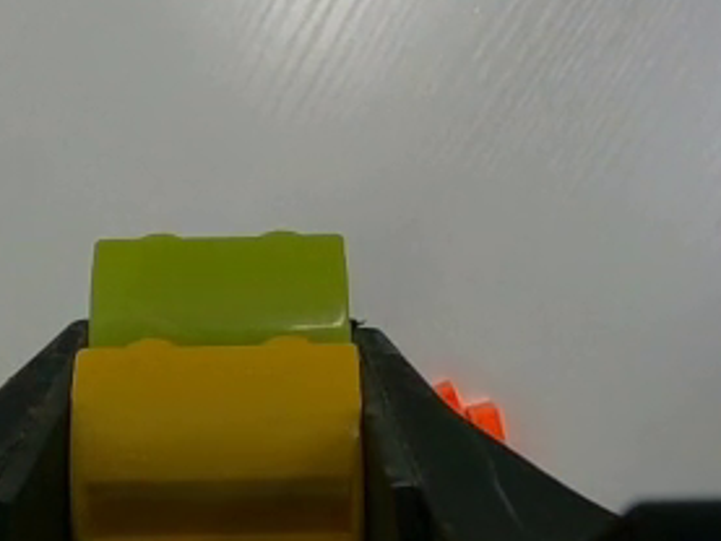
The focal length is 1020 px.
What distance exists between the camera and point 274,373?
0.370ft

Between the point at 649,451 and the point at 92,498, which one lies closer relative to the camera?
the point at 92,498

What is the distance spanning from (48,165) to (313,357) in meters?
0.187

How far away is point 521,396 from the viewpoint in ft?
0.962

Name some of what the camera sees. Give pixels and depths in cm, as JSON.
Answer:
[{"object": "lime-green brick", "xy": [217, 297], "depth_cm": 12.2}, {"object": "yellow brick", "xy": [212, 482], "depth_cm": 10.8}]

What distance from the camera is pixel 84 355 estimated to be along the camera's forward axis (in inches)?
4.45

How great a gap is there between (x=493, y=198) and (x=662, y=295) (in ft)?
0.178

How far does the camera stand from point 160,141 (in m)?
0.278

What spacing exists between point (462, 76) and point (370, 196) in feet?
0.135

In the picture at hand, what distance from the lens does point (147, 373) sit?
0.111m

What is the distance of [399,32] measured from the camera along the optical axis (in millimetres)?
278

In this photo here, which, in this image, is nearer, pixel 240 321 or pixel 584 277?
pixel 240 321

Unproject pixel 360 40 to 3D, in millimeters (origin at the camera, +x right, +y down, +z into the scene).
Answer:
(0, -63, 278)

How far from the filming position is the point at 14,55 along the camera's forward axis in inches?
10.75

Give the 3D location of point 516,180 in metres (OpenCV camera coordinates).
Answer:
(0.042, -0.025, 0.285)

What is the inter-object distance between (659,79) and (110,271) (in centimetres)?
20.3

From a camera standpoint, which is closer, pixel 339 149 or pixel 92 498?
pixel 92 498

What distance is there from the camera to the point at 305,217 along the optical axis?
28.3 centimetres
